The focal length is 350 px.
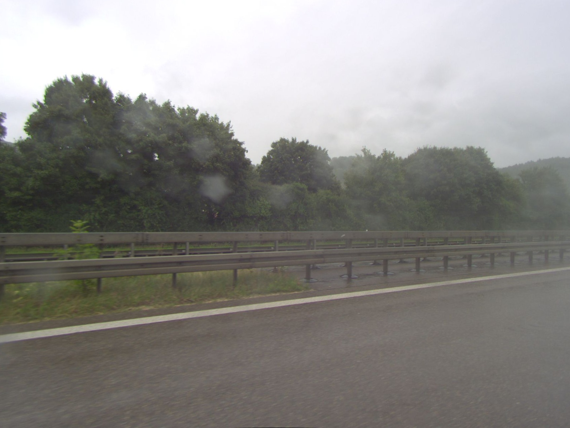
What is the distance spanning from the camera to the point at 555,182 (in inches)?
2472

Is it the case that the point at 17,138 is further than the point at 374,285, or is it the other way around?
the point at 17,138

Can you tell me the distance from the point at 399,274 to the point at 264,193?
25589 millimetres

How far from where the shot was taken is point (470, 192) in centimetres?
4787

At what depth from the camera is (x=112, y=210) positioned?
26.9 metres

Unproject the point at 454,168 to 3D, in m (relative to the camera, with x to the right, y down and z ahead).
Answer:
(22.65, -5.87, 47.48)

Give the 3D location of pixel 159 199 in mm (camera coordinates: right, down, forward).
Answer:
(-10318, -1169, 28488)

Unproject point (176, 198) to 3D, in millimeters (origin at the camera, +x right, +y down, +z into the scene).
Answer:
(-9477, -1266, 30489)

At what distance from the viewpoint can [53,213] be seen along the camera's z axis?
24994 mm

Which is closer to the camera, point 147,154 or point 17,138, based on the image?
point 17,138

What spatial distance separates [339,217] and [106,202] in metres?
23.1

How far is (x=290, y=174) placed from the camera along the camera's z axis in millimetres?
49007

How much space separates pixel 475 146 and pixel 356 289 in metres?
53.8

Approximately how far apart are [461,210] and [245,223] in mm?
34025

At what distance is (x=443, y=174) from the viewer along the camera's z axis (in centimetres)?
4706

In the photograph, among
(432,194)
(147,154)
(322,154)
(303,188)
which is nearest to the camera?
(147,154)

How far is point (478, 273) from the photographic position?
31.2ft

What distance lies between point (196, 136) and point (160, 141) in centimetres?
340

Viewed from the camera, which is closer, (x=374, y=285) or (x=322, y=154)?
(x=374, y=285)

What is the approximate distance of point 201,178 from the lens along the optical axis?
2863 cm

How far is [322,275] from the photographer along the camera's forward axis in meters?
8.38

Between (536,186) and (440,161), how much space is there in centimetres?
2824

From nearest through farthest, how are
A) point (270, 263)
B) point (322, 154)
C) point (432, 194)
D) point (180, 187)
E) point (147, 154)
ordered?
point (270, 263) < point (180, 187) < point (147, 154) < point (322, 154) < point (432, 194)
